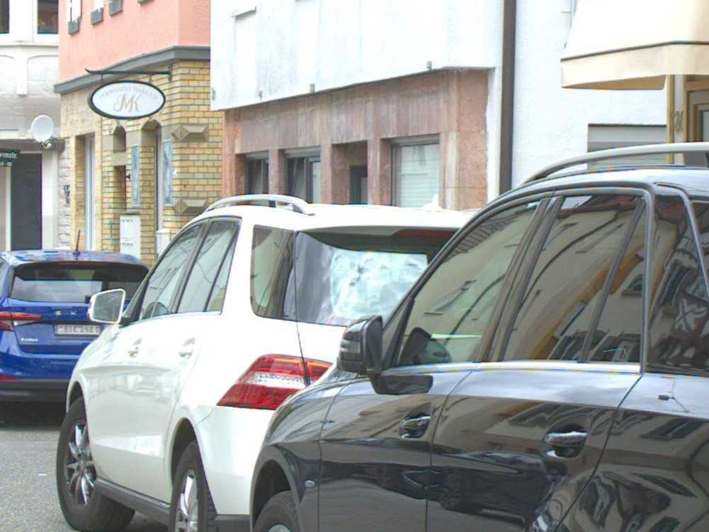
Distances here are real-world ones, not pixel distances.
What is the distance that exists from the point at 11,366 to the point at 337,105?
5.89 metres

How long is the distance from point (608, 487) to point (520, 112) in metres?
14.5

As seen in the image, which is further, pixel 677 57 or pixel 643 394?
pixel 677 57

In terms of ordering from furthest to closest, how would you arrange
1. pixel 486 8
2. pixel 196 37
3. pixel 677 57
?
pixel 196 37 → pixel 486 8 → pixel 677 57

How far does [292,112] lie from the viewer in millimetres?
25776

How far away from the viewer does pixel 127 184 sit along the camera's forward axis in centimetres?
3718

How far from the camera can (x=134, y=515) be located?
1259 centimetres

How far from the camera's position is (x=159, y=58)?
110 feet

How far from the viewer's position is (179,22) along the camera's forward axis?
3236 cm

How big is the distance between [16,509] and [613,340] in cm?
867

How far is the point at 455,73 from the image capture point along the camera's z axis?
20.1 m

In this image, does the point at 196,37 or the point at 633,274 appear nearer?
the point at 633,274

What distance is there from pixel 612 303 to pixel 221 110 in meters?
25.7

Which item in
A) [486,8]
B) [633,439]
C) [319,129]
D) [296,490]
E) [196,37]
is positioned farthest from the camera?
[196,37]

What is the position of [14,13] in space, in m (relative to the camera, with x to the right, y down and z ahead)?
(-7.46, -5.50, 53.38)

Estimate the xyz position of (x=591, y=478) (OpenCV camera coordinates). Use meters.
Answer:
(0.51, 0.45, 5.27)

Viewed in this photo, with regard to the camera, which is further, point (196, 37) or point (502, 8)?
point (196, 37)

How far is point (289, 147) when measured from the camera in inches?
1029

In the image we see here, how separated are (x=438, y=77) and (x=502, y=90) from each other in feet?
3.69

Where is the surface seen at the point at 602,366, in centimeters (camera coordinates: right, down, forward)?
(56, 22, 550)

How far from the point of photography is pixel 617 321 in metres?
5.59

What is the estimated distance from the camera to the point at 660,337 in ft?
17.6

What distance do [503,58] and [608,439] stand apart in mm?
14448
